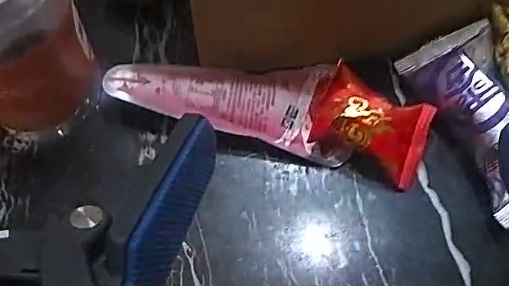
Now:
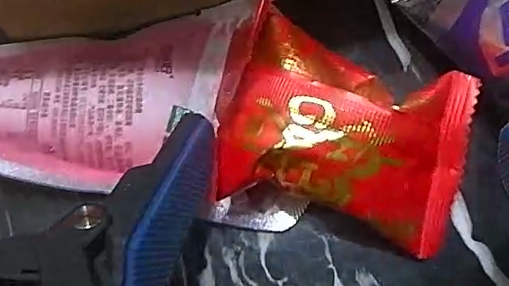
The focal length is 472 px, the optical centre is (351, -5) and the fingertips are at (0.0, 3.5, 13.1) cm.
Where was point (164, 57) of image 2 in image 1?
[285, 84]
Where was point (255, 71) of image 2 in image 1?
[331, 92]
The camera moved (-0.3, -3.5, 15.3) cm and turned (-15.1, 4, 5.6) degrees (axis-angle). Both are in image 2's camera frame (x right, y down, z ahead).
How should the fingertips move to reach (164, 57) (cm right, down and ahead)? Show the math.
Same point in image 1: (285, 84)
Lens distortion: too large to triangulate
Estimated depth ≈ 13.1 cm
Right of the camera ≈ -5.5 cm
Down from the camera ≈ 1.8 cm
Offset = (right, down, depth) − fingertips = (-5.5, 1.8, 13.1) − (0.0, 3.5, 13.1) = (-5.5, -1.7, 0.0) cm
Between the fingers? no
